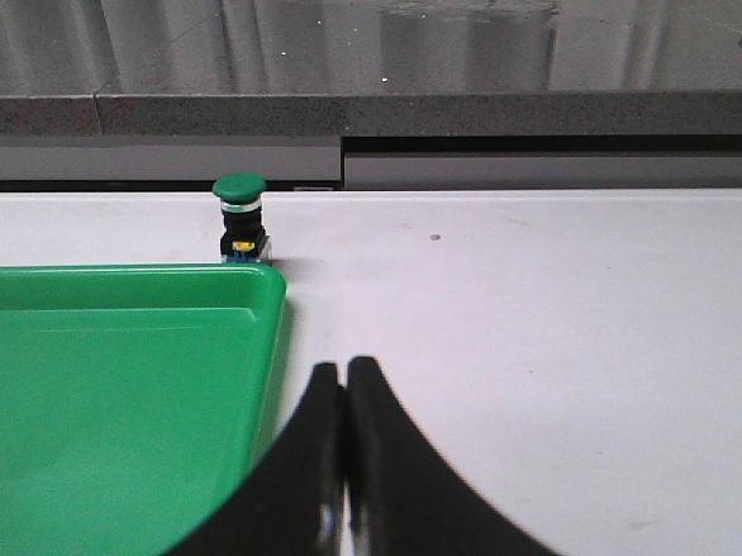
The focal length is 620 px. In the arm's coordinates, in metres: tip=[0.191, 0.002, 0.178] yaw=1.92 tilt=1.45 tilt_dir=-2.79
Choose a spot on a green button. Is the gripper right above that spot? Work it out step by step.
Green button: pixel (241, 188)
Where the gripper would land: below the image
Error right in the image ≈ -0.076 m
Error up in the image ≈ 0.314 m
Image right, in the arm's axes = (cos(yaw), sin(yaw)) = (cos(1.92), sin(1.92)) = (-0.342, 0.940)
Image up, in the arm's axes = (-sin(yaw), cos(yaw)) = (-0.940, -0.342)
Move = error right · image right + error up · image up = -0.076 · (-0.342, 0.940) + 0.314 · (-0.940, -0.342) = (-0.269, -0.179) m
Goal = tip + move = (0.191, 0.002) + (-0.269, -0.179) = (-0.078, -0.177) m
Length of the move = √((-0.269)² + (-0.179)²) = 0.323 m
Lined up (within 0.02 m)? 0.323 ≥ 0.02, so no
